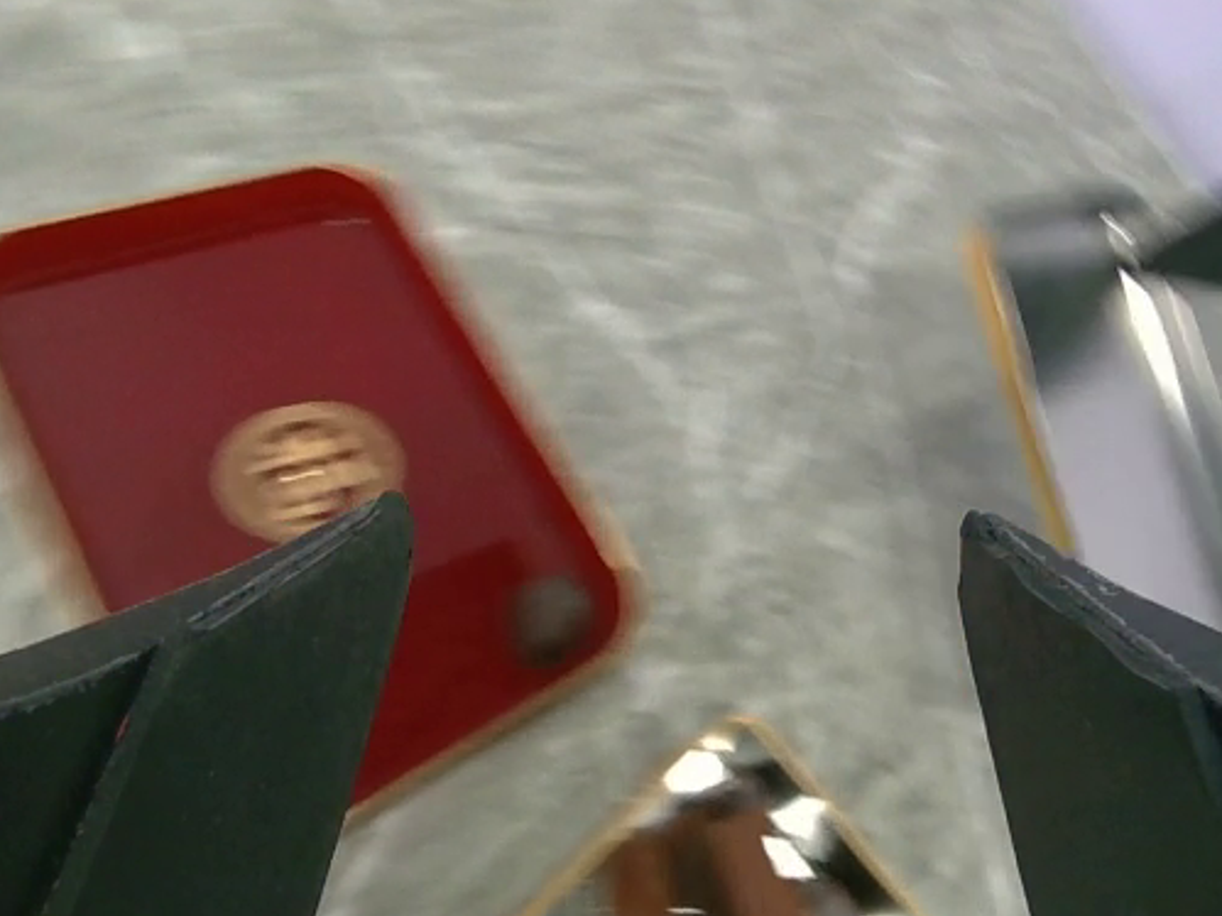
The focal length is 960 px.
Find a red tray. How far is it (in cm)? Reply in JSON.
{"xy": [228, 361], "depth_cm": 36.4}
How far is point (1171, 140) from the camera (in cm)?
75.7
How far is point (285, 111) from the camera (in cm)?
42.9
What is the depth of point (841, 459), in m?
0.465
